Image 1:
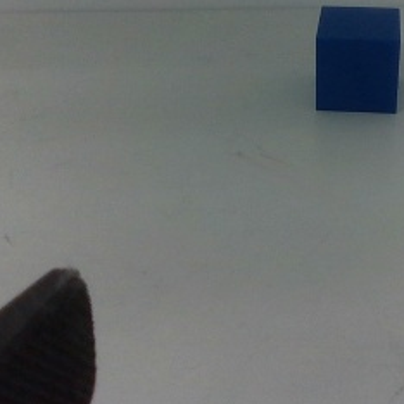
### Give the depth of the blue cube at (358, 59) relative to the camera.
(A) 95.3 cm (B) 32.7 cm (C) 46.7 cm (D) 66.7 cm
(C)

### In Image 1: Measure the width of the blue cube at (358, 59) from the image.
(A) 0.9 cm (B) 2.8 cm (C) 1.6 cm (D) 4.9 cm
(D)

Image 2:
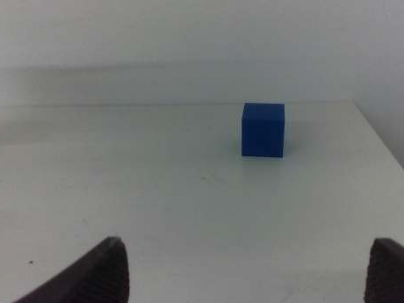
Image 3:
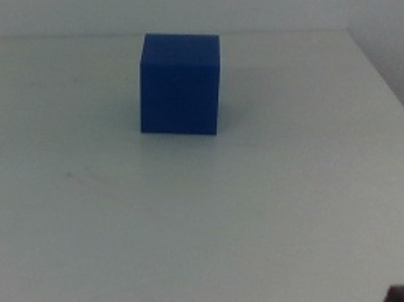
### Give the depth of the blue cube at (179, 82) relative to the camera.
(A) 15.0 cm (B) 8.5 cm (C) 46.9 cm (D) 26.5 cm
(C)

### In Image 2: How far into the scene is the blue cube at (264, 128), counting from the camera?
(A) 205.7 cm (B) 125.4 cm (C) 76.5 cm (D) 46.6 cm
(D)

